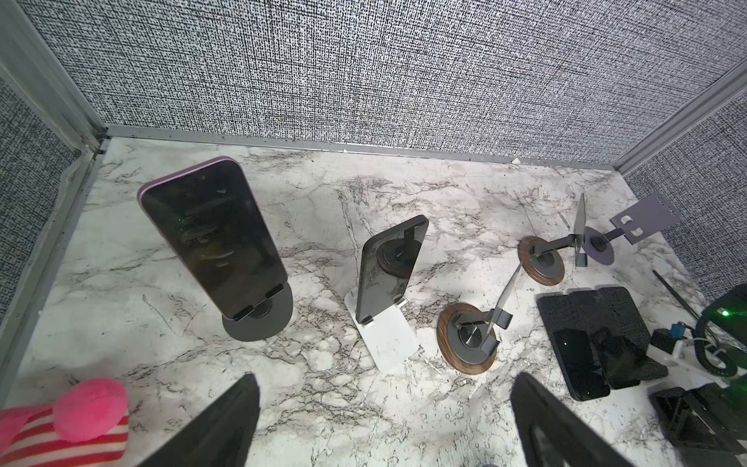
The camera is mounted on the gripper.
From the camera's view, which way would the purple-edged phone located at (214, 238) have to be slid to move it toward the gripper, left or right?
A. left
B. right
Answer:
B. right
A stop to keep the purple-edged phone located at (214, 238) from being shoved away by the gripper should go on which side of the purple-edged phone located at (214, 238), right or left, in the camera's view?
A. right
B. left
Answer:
B. left
